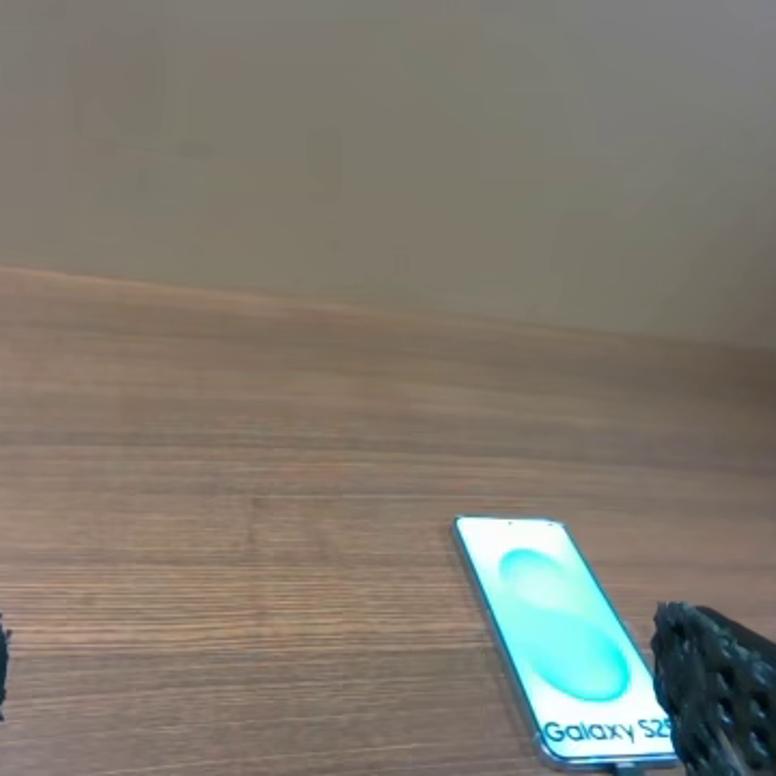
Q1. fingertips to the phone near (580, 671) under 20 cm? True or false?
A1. false

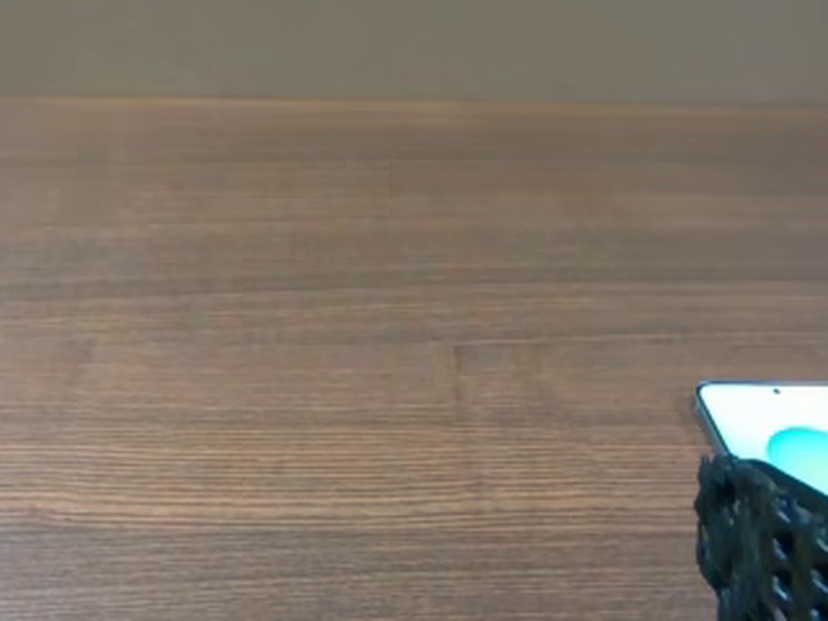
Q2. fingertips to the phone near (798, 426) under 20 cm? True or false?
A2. false

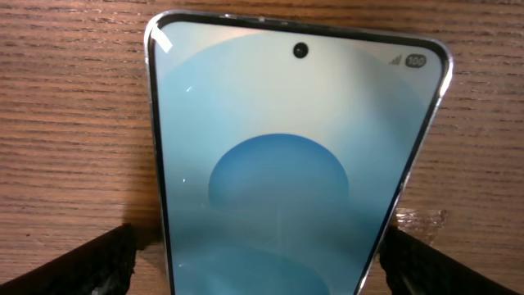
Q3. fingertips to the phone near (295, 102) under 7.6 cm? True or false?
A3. true

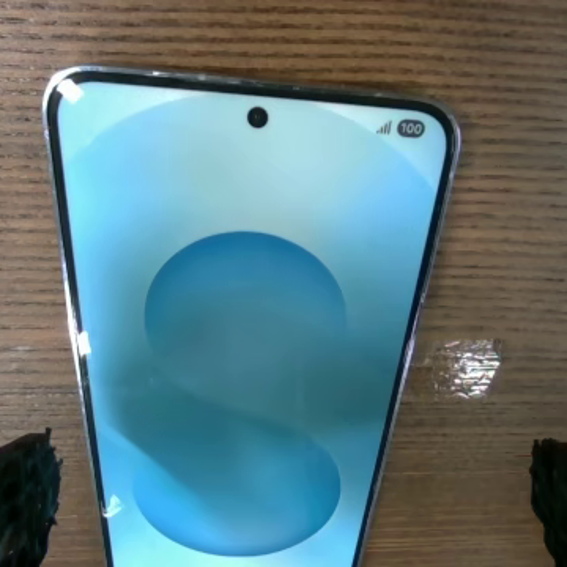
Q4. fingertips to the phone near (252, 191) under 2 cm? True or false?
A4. false

